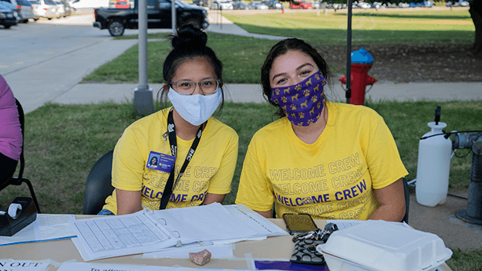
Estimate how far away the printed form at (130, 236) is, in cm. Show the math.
Edges: (76, 247), (168, 233)
Physical size ≈ 32.3 cm
Size in pixels = sqrt((168 - 76)^2 + (247 - 233)^2) = 93 px
Focal length ≈ 510 px
Depth = focal length * physical size / size in pixels = 510 * 32.3 / 93 = 177.1 cm
